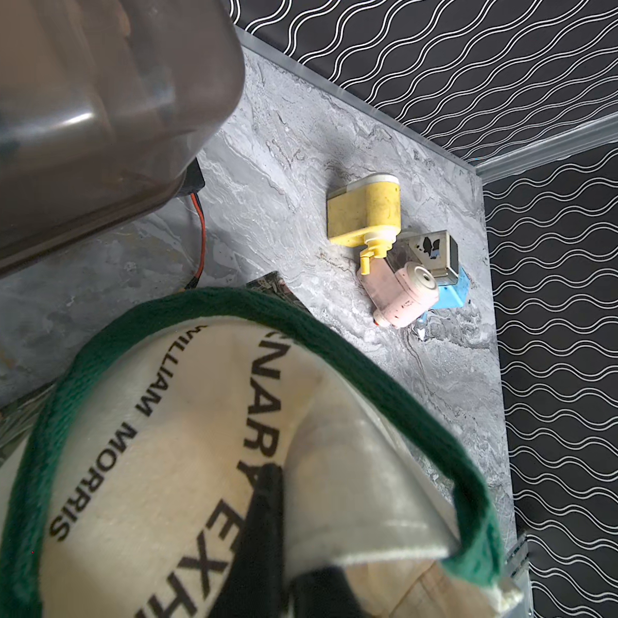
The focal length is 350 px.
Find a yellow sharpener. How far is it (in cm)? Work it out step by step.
Position in the image: (364, 204)
Edges: (327, 225), (401, 223)
Apparent size = √((401 - 327)² + (225 - 223)²) = 74 px
Real size ≈ 8.8 cm
Distance = focal length × real size / apparent size = 350 × 8.8 / 74 = 41.6 cm
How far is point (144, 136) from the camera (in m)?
0.093
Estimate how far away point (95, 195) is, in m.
0.110
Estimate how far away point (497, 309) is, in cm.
77.3
